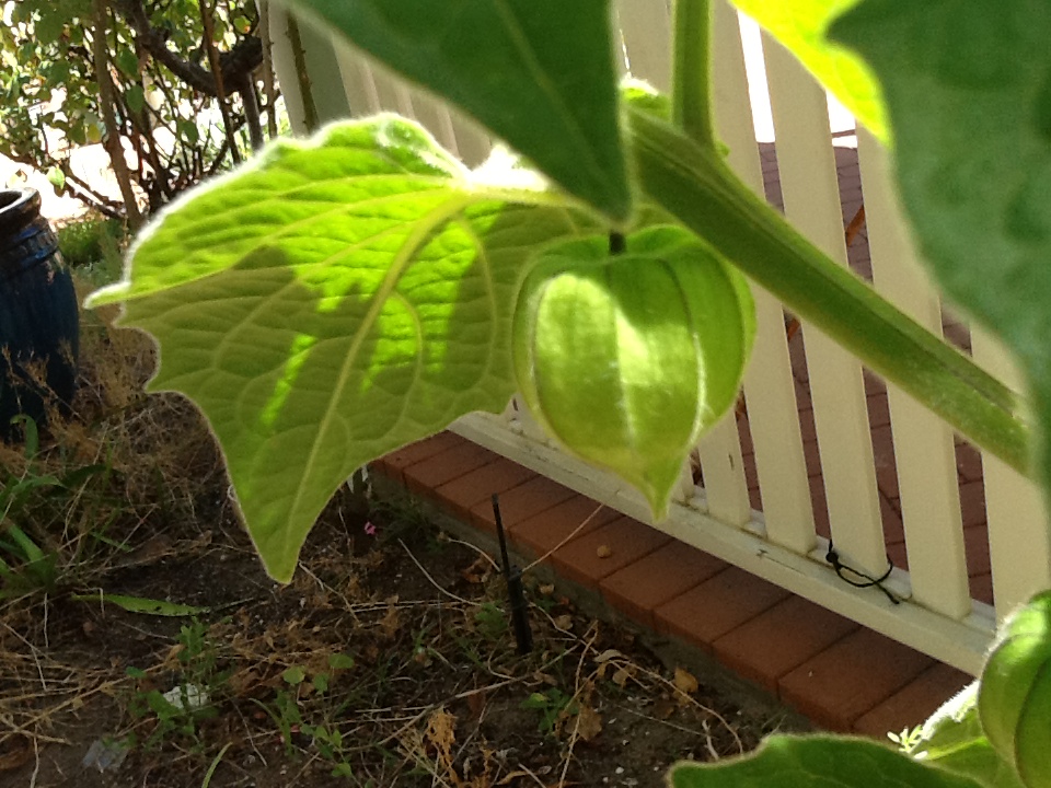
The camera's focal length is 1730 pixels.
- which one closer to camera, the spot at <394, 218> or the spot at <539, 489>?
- The spot at <394, 218>
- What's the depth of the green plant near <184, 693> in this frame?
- 1.95 metres
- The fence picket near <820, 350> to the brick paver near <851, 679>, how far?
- 0.34 metres
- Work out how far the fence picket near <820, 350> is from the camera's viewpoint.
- 1.81 metres
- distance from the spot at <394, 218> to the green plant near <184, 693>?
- 1.17 metres
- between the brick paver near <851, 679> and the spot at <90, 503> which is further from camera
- The spot at <90, 503>
